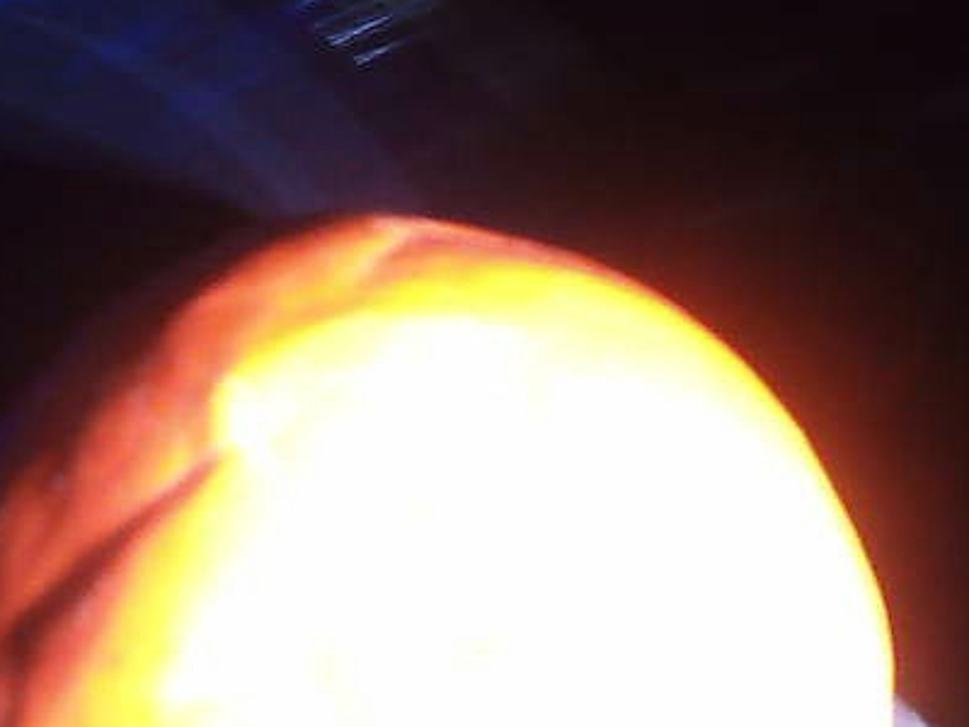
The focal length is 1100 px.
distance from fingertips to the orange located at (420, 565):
1.3 cm
